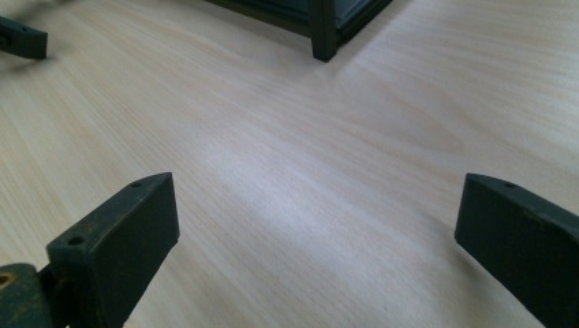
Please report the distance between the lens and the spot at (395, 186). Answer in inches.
~2.7 inches.
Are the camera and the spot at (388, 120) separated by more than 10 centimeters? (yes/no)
No.
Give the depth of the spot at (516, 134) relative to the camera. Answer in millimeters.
~71 millimeters.
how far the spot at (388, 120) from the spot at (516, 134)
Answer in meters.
~0.030 meters.
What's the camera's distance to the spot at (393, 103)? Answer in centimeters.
~8.4 centimeters.
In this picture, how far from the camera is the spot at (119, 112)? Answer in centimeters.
~10.4 centimeters.
